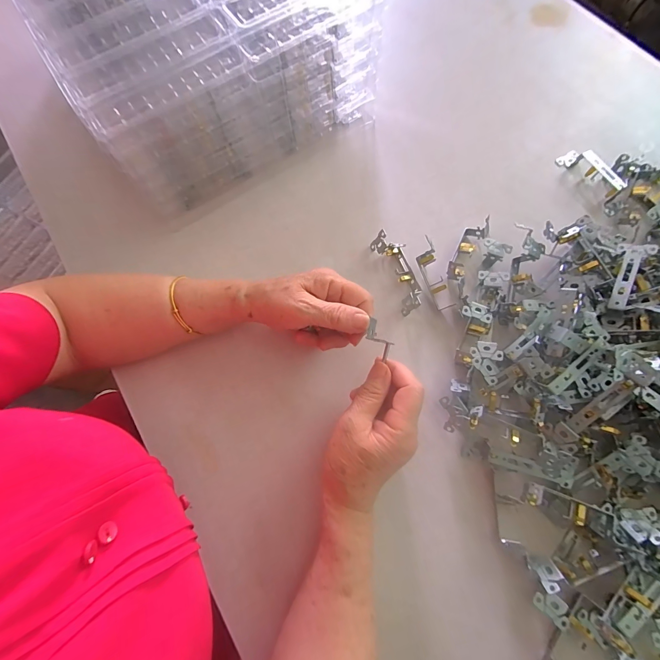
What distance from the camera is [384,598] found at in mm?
293

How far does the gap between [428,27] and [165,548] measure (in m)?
0.792

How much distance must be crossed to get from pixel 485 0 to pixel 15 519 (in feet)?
2.911

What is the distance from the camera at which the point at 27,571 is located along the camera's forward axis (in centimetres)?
16.5

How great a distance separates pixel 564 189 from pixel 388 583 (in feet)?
1.710

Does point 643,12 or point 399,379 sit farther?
point 643,12

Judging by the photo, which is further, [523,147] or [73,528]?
[523,147]

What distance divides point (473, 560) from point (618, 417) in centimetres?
21.3

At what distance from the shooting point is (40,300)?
304mm

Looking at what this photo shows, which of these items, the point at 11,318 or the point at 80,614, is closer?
the point at 80,614

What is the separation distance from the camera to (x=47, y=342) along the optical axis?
29.2 centimetres

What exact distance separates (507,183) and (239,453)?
0.486 meters

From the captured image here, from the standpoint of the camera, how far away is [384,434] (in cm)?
26.7

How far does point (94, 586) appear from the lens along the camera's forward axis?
0.610 feet

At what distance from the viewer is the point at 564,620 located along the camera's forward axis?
0.896 feet

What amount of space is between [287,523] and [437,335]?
260 mm

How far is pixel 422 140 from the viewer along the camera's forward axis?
0.464 m

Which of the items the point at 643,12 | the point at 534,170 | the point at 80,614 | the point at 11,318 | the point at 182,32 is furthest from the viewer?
the point at 643,12

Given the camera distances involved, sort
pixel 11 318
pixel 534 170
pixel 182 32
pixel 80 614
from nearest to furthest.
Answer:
pixel 80 614 → pixel 11 318 → pixel 182 32 → pixel 534 170

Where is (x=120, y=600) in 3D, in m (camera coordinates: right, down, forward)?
(-0.122, 0.158, 0.184)

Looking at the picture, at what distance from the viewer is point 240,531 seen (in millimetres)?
320

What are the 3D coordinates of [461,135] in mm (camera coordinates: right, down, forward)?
(190, -282, 456)

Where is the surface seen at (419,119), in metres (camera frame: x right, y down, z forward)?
(0.136, -0.318, 0.476)
